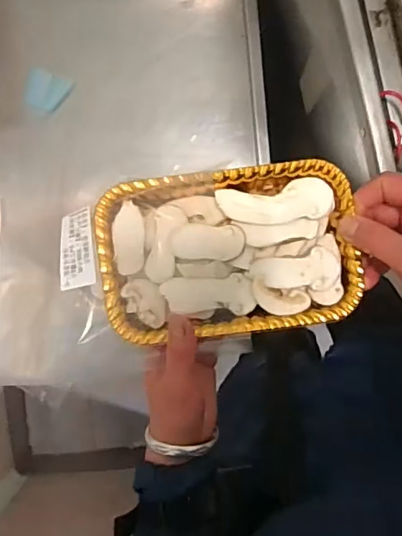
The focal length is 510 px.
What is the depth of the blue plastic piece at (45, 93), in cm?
85.1
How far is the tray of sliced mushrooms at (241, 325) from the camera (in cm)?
38.3
